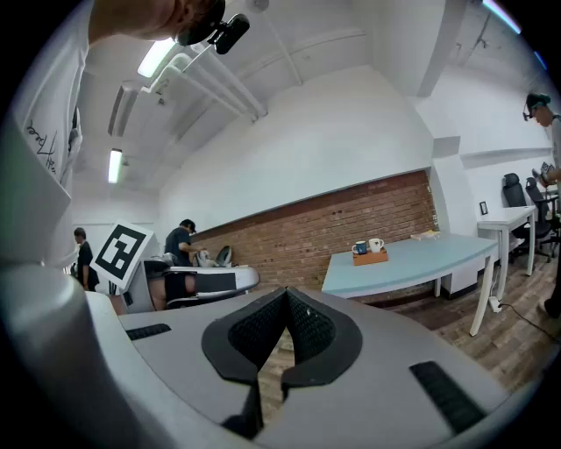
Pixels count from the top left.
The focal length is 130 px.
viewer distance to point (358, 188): 1266 millimetres
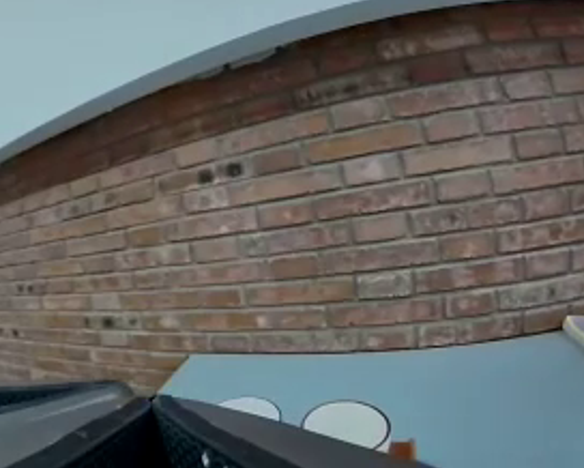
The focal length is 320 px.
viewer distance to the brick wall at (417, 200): 684 millimetres
